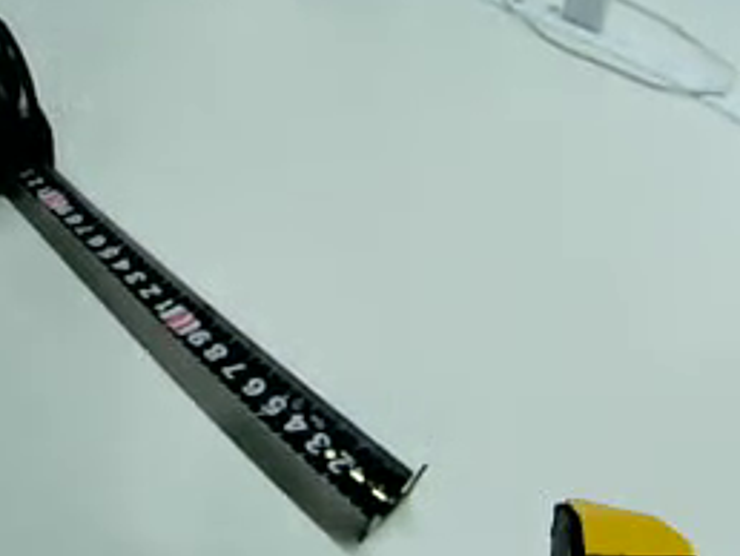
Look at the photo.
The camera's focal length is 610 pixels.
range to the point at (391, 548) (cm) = 17.8
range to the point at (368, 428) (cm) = 20.5
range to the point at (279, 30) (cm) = 38.9
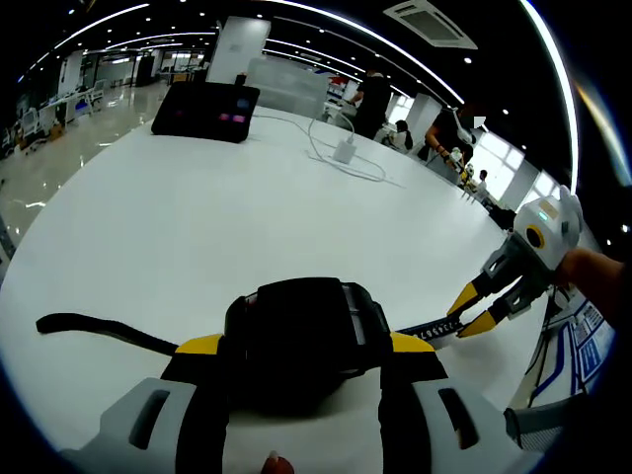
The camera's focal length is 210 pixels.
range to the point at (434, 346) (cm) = 17.9
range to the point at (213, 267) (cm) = 17.0
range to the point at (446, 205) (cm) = 64.8
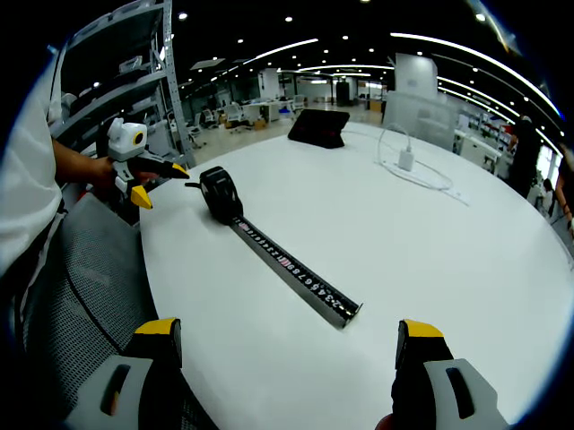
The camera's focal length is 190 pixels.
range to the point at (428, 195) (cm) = 31.3
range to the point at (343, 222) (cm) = 26.8
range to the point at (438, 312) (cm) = 14.7
